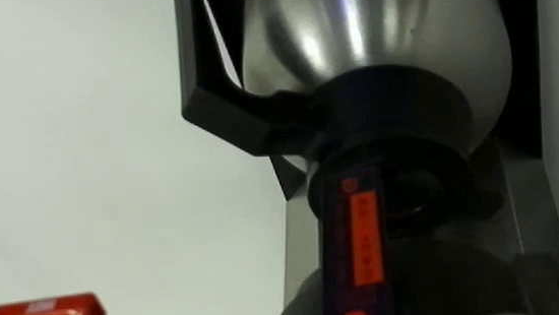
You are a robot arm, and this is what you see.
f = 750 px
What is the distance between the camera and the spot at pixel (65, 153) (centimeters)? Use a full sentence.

In this image, the depth of the spot at pixel (65, 153) is roughly 66.0 cm.

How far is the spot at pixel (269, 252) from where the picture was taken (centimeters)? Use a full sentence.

Measured from the camera, the spot at pixel (269, 252) is 74.4 cm away.

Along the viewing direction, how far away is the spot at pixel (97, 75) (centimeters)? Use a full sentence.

Along the camera's viewing axis, the spot at pixel (97, 75) is 59.9 cm out.

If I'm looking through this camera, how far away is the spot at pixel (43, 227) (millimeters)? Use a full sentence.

Measured from the camera, the spot at pixel (43, 227) is 727 mm away.

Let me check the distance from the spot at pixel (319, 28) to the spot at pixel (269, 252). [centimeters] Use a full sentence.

The spot at pixel (319, 28) and the spot at pixel (269, 252) are 36.4 cm apart.

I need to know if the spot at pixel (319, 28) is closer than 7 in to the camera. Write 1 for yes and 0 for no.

0

